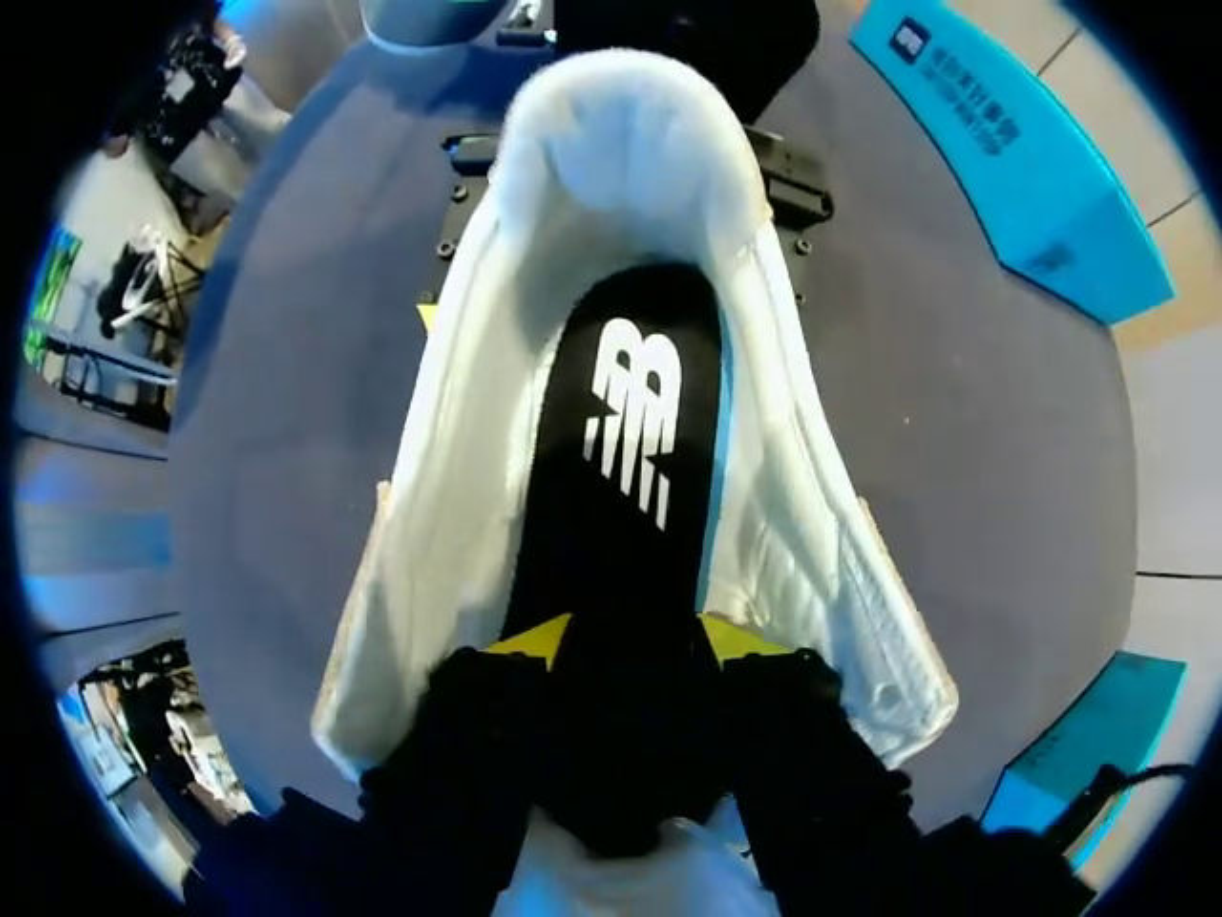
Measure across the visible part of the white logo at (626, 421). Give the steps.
Actual span ≈ 2.4 cm
Opposite edges: (590, 418), (675, 427)
Span in the image = √((675 − 590)² + (427 − 418)²) = 85 px
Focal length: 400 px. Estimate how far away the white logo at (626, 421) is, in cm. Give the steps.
Distance from the camera = focal length × actual span ÷ span in the image = 400 × 2.4 ÷ 85 = 11.3 cm
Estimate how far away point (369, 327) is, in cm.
15.6
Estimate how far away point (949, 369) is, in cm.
16.9
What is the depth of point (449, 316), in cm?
6.8
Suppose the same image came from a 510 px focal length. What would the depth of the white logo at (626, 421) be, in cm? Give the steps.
Distance from the camera = focal length × actual span ÷ span in the image = 510 × 2.4 ÷ 85 = 14.4 cm
